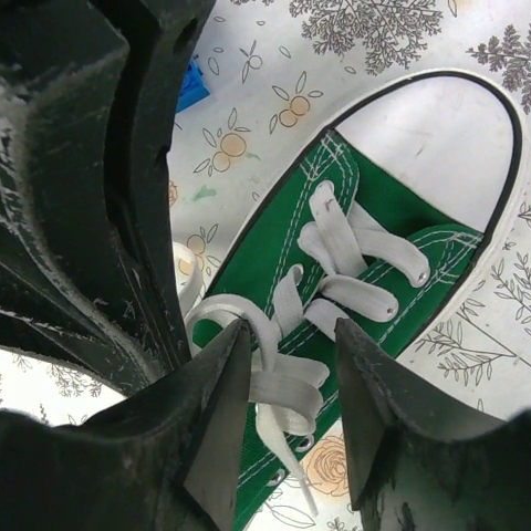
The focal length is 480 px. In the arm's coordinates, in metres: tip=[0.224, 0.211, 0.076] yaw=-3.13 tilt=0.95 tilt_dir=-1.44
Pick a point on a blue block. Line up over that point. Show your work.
Blue block: at (194, 93)
Going straight down, the gripper lands at: (298, 327)
Error right in the image ~ -0.054 m
Error up in the image ~ 0.104 m
Image right, in the arm's axes = (cos(yaw), sin(yaw)) = (cos(-3.13), sin(-3.13)) = (-1.000, -0.012)
Image up, in the arm's axes = (-sin(yaw), cos(yaw)) = (0.012, -1.000)
Move = error right * image right + error up * image up = -0.054 * (-1.000, -0.012) + 0.104 * (0.012, -1.000) = (0.055, -0.103) m
New position = tip + move = (0.224, 0.211) + (0.055, -0.103) = (0.279, 0.108) m
Distance to move = sqrt(0.055**2 + (-0.103)**2) = 0.117 m
Lined up before moving (within 0.02 m)? 0.117 >= 0.02, so no
